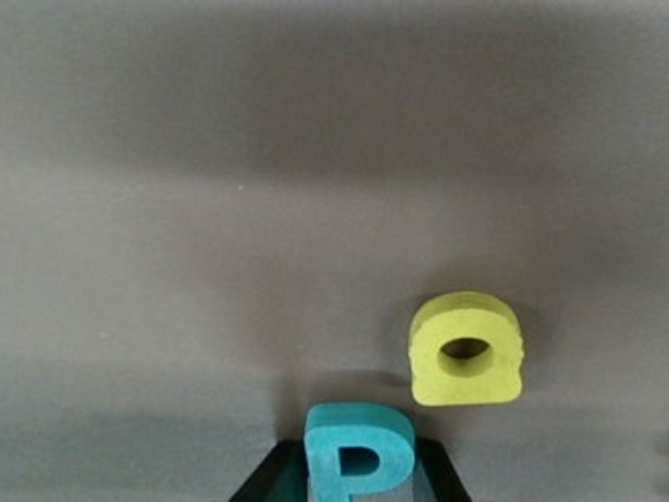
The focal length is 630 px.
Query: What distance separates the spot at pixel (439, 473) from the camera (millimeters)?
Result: The depth is 139 mm.
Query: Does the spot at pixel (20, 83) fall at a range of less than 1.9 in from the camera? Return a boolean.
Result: false
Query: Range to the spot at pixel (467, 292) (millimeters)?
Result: 130 mm, roughly.
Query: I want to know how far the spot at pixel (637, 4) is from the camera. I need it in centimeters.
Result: About 10.2 cm from the camera.
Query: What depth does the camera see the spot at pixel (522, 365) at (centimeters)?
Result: Maybe 13.7 cm.
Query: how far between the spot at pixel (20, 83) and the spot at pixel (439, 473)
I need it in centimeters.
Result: Looks like 11.6 cm.
